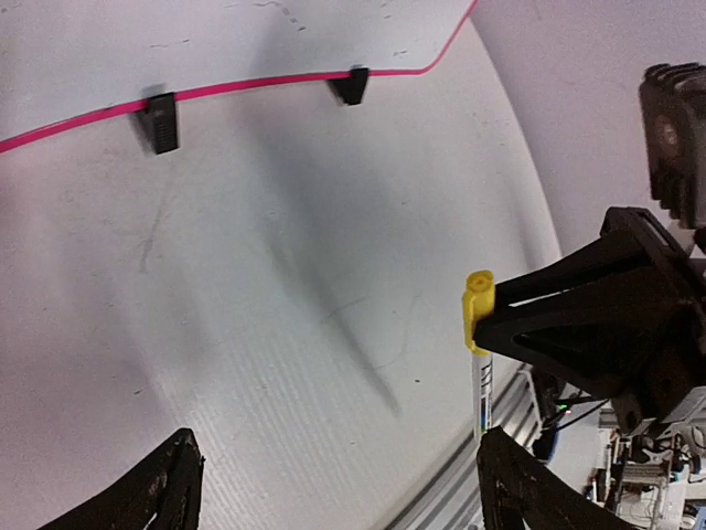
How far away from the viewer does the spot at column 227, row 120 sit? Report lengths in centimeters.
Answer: 21.5 centimeters.
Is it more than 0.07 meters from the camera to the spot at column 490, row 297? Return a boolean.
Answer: True
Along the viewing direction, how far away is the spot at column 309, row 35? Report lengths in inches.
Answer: 7.9 inches.
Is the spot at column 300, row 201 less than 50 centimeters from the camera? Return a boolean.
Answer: True
